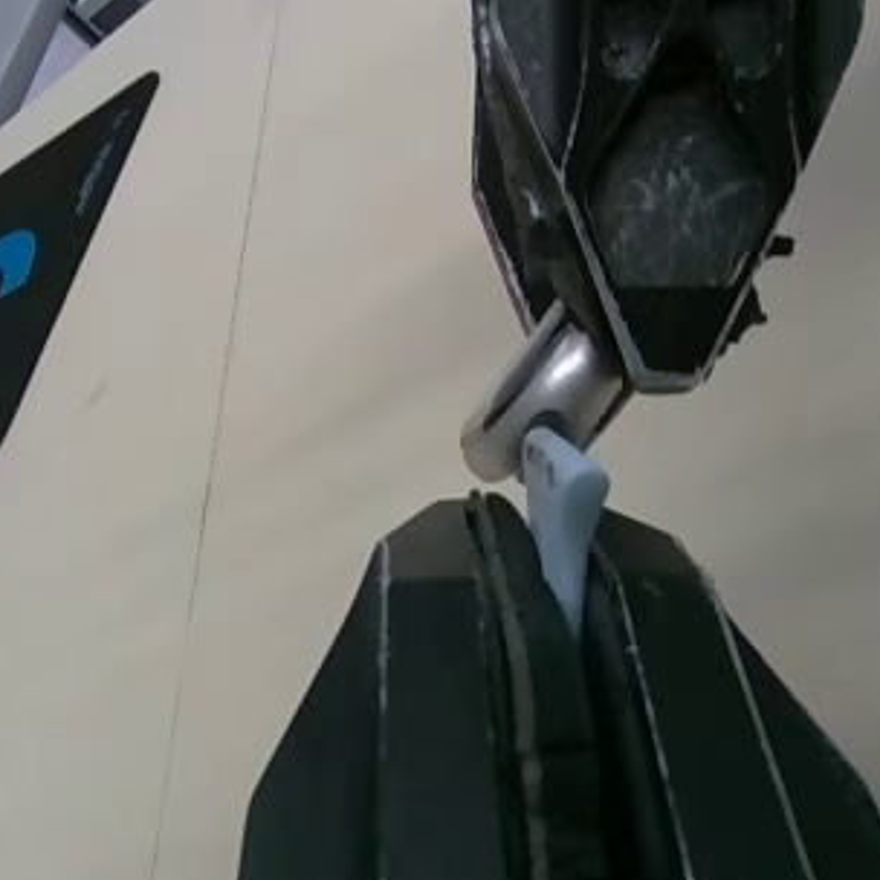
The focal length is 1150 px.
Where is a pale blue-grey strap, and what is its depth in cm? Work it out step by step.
Location: (560, 505)
Opposite edges: (565, 438), (565, 620)
Span in pixels = 620 - 438 = 182 px
Actual span ~ 1.3 cm
Depth = focal length * actual span / span in pixels = 1150 * 1.3 / 182 = 8.2 cm
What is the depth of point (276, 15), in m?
0.56
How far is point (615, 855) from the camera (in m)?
0.06
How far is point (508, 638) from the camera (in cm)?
7.1
